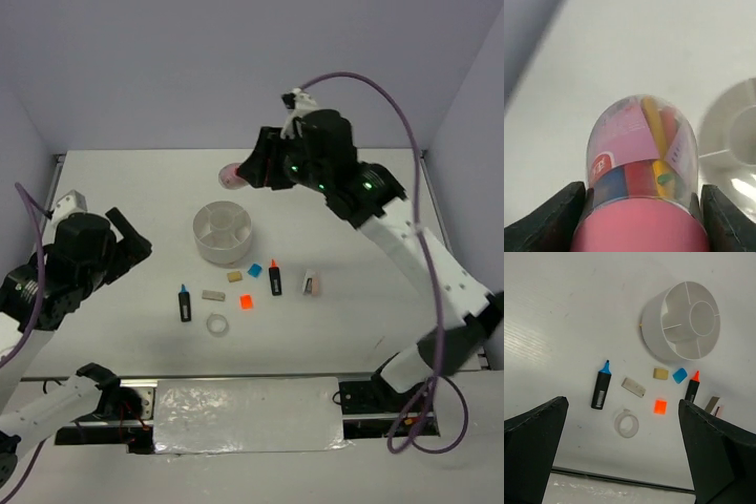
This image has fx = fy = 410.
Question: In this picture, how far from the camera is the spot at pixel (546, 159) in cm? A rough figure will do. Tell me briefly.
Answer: 67 cm, roughly.

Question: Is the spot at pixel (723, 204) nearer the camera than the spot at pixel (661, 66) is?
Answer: Yep.

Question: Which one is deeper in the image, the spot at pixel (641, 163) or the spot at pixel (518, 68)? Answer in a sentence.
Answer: It's the spot at pixel (518, 68).

